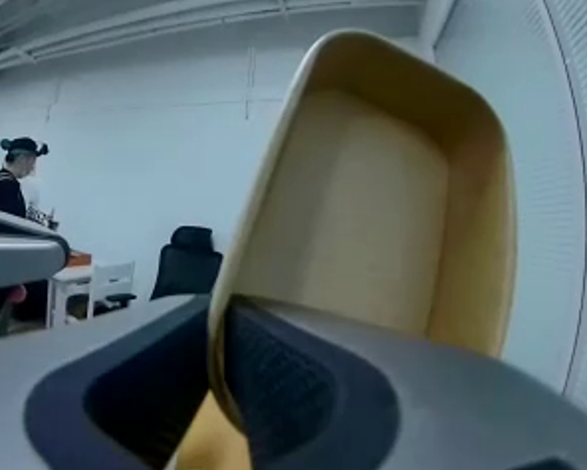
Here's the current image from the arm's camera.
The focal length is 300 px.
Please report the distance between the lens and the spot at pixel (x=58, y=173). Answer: 251 cm.
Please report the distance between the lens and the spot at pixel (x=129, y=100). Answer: 237 cm.
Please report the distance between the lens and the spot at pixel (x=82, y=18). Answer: 215 cm.
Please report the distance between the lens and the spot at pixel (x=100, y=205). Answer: 243 cm.
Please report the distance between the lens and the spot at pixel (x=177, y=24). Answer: 183 cm.
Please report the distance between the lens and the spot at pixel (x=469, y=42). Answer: 123 cm.
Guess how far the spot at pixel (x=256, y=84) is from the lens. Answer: 219 cm or so.
